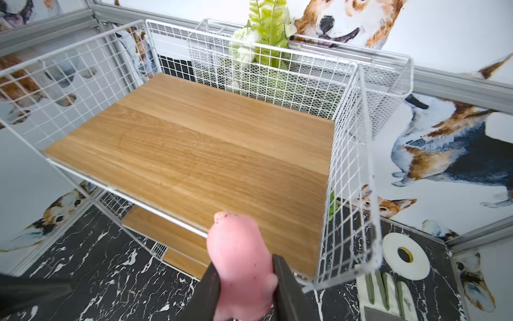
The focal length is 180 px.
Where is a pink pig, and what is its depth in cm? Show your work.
Location: (239, 254)
Opposite edges: (215, 268), (272, 263)
Size in pixels = √((272 − 215)² + (268 − 263)²) = 57 px
True size ≈ 2.4 cm
Distance = focal length × true size ÷ size in pixels = 180 × 2.4 ÷ 57 = 7.6 cm
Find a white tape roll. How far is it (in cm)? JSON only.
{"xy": [414, 270], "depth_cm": 50.9}
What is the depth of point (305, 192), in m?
0.177
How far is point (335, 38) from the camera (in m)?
0.360
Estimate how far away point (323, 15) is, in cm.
34.7
